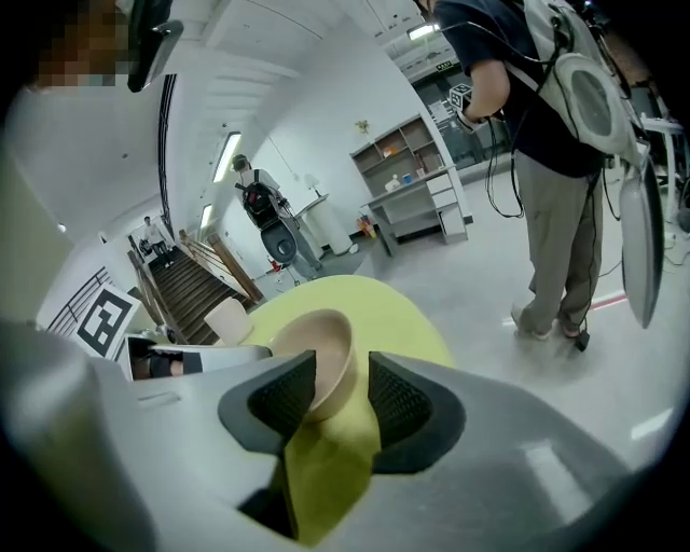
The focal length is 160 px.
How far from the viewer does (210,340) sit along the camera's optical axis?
1874 mm

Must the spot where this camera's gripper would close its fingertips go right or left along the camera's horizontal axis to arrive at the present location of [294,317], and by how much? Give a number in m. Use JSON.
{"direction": "left", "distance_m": 0.081}

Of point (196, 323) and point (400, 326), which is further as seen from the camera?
point (196, 323)

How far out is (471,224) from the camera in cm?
144.6

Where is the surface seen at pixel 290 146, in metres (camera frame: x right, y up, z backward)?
(-0.726, 1.793, -1.919)

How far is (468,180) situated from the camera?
2.644 m

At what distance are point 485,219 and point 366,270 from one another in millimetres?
1427

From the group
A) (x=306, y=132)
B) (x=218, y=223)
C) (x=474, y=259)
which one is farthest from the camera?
(x=218, y=223)

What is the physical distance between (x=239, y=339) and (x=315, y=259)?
6.012 feet

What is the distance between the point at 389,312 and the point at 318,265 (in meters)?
1.976

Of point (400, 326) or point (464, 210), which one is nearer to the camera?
point (400, 326)

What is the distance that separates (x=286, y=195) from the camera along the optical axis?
8.192ft

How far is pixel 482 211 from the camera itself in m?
1.507

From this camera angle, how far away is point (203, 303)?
2.338 m

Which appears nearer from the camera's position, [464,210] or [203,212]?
[464,210]

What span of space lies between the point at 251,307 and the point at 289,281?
0.732 meters

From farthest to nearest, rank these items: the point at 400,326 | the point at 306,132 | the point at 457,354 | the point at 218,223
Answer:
the point at 218,223 → the point at 306,132 → the point at 457,354 → the point at 400,326

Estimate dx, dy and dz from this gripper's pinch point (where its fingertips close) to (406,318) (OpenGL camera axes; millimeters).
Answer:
(75, 4, -55)

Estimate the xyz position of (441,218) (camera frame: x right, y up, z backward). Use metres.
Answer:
(0.940, 0.510, -1.359)

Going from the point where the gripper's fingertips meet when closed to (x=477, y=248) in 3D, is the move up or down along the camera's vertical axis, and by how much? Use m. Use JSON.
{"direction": "up", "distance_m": 0.254}

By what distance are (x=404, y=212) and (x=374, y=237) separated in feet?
1.514

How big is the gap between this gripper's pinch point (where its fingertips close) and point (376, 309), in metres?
0.106

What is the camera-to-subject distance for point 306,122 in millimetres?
1623

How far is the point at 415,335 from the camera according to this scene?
137 mm

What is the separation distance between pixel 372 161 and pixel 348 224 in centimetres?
90.5

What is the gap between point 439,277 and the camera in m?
1.160

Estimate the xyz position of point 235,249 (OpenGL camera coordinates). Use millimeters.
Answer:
(-3208, 688, -4402)
